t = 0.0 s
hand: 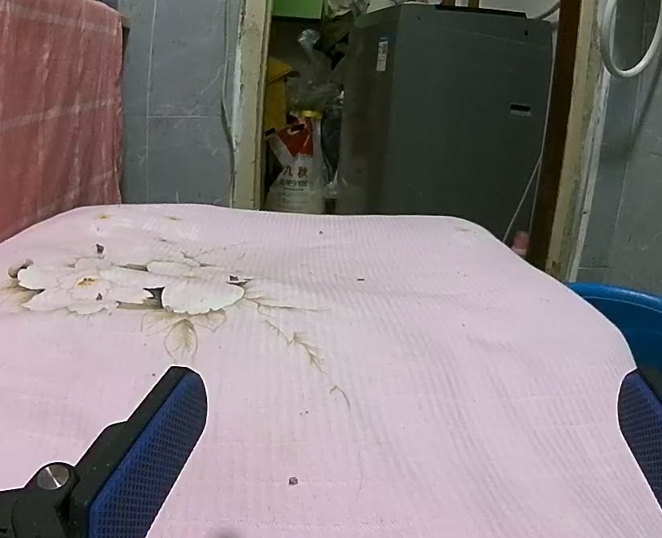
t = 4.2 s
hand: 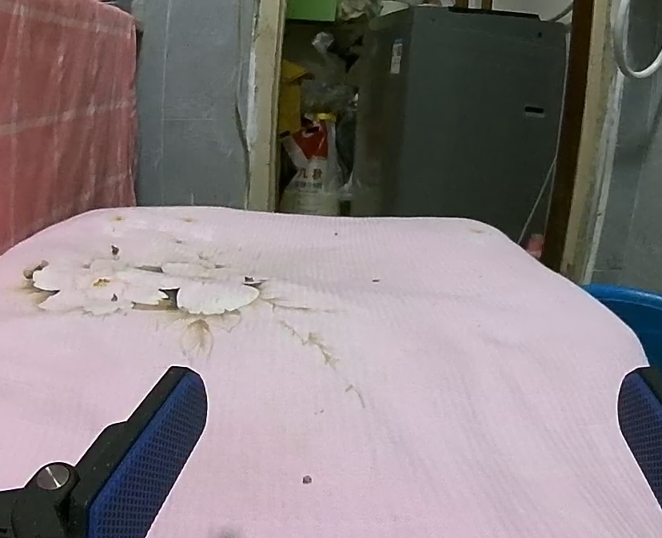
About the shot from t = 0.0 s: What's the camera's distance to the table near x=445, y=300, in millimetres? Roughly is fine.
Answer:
305 mm
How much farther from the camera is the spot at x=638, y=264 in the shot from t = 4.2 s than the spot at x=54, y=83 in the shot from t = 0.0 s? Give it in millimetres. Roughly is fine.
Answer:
500 mm
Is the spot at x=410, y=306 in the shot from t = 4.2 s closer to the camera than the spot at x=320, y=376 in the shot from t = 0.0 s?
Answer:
no
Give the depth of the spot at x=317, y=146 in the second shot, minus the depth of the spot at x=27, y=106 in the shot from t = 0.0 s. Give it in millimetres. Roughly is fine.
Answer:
1357 mm
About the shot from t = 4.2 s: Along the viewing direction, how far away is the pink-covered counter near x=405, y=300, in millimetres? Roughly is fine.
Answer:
302 mm
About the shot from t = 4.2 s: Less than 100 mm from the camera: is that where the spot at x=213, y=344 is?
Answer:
no
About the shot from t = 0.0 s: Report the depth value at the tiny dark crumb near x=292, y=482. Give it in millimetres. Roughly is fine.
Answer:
162 mm
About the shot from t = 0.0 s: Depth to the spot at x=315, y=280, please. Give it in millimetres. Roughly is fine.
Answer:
336 mm
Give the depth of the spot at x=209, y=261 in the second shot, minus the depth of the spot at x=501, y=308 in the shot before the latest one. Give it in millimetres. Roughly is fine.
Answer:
85 mm
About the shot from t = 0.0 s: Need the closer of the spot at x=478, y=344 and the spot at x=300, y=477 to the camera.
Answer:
the spot at x=300, y=477
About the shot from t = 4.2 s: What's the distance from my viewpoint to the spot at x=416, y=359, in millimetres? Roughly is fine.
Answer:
237 mm
